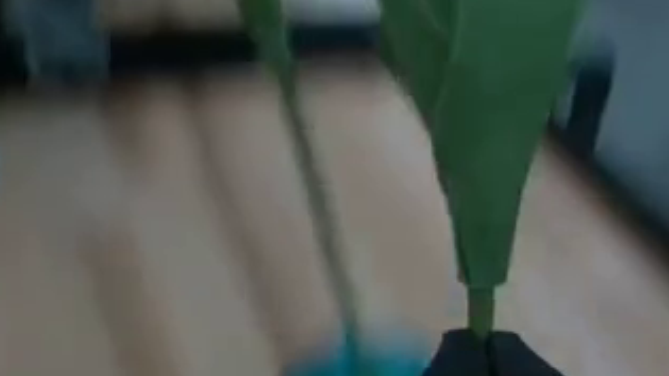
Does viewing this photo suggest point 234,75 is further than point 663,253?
Yes

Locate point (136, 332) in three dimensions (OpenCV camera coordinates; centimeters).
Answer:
(-9.5, 7.1, 34.7)

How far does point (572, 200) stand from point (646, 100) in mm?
2072

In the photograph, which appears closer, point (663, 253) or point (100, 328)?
point (100, 328)

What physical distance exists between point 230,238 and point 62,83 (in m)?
0.188

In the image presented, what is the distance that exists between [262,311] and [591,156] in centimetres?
26.7

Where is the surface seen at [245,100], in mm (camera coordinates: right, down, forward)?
(-63, -63, 527)

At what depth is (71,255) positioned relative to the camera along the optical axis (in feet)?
1.269

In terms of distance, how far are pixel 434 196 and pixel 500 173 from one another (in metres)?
0.361

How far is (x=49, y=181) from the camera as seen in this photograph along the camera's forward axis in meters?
0.434

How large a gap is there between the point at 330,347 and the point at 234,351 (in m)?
0.047

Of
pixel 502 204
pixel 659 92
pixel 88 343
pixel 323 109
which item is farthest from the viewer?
pixel 659 92

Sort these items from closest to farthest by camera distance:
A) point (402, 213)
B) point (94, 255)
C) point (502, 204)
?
point (502, 204) < point (94, 255) < point (402, 213)

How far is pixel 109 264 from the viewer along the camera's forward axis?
38.3cm

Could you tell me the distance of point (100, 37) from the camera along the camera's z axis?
524 millimetres

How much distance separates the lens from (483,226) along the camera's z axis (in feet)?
0.323

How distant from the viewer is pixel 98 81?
0.509 metres

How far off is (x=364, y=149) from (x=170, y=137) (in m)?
0.130

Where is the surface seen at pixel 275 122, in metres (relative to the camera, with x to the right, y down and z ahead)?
(-0.040, -0.046, 0.509)

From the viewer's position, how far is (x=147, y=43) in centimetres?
53.7

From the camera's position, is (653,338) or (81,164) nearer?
(653,338)

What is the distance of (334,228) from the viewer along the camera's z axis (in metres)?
0.421

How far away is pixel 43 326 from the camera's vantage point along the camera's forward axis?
1.138 feet
